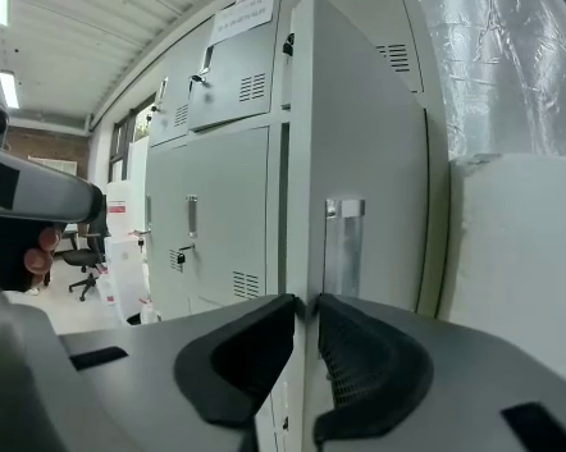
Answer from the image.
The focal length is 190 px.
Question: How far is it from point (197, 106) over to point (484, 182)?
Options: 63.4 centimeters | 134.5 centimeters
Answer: 63.4 centimeters

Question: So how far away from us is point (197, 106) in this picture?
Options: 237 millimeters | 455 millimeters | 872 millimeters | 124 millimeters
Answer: 455 millimeters

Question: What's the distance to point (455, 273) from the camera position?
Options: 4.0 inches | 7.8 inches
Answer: 7.8 inches

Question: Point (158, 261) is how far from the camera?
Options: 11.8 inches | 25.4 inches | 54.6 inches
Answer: 25.4 inches

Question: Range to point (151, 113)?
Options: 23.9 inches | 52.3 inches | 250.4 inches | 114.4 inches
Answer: 23.9 inches

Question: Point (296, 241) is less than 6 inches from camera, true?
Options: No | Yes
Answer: Yes

